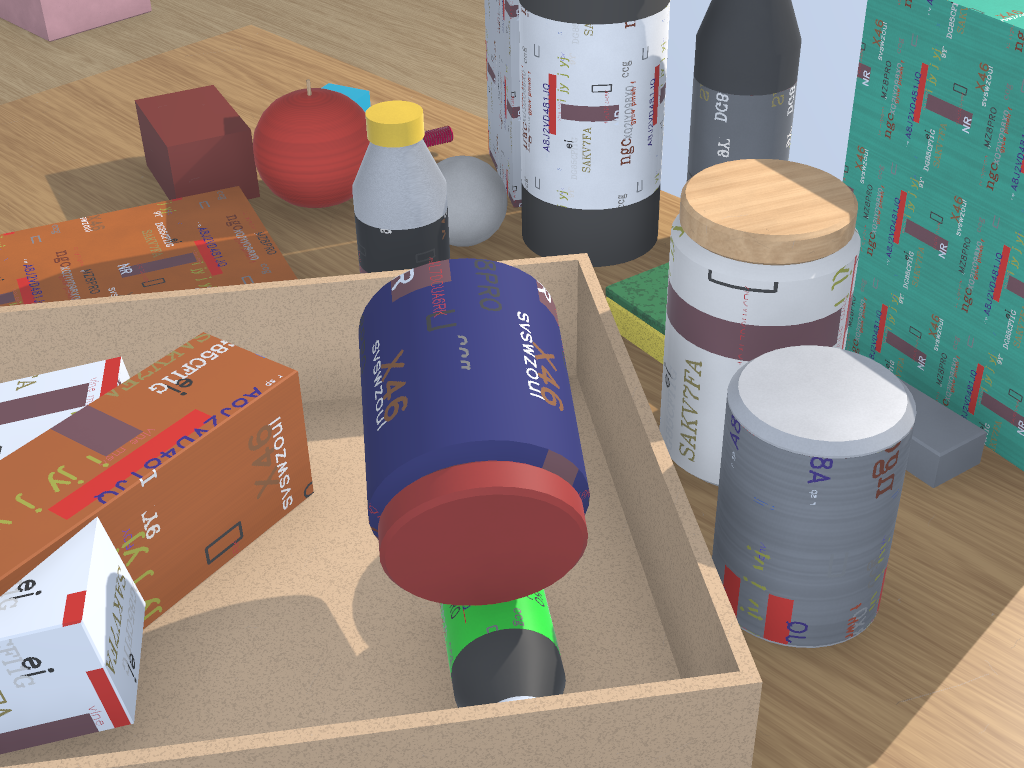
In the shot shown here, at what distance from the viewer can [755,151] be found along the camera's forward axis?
30.94 inches

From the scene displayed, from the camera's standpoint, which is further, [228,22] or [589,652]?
[228,22]

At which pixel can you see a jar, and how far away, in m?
[749, 288], 0.588 m

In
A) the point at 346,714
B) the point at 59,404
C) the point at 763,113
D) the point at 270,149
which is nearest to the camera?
the point at 346,714

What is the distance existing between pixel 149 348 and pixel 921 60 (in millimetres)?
405

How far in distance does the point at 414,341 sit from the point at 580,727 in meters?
0.158

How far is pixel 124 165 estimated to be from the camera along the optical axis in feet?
3.178

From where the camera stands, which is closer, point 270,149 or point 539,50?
point 539,50

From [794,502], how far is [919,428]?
165 mm

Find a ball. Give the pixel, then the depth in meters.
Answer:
(473,199), 0.826 meters

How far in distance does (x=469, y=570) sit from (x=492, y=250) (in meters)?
0.383

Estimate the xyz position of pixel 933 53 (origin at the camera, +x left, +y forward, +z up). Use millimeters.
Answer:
(-198, 634, 155)

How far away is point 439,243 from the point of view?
729 mm

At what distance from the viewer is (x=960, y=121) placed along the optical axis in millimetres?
632

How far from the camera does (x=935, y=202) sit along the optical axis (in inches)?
26.06

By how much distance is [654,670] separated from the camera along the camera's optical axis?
1.837 feet

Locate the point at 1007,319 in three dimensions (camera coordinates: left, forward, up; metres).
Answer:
(-0.236, 0.645, 0.031)

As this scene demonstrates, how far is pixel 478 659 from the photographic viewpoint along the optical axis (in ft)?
1.681

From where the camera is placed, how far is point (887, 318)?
0.718 metres
